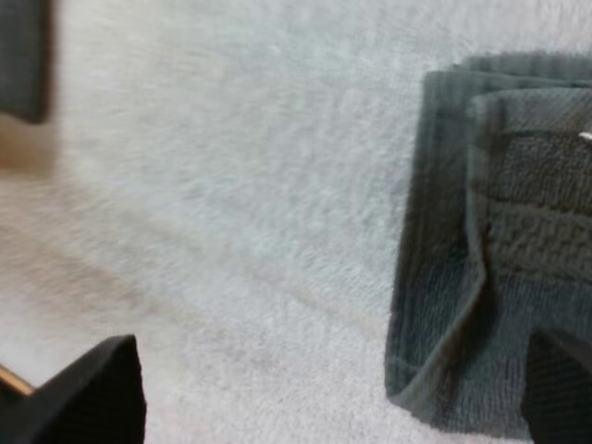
I'm wondering how far the spot at pixel <129, 277> is from the spot at pixel <488, 141>. Give it in mm. Answer: 235
Work out which of the spot at pixel <233, 18> and the spot at pixel <488, 141> is closer to the camera. Answer: spot at pixel <488, 141>
the camera and the spot at pixel <256, 142> less than 400mm apart? Answer: Yes
Would you say the spot at pixel <337, 260> lies more than 690mm from where the camera is? Answer: No
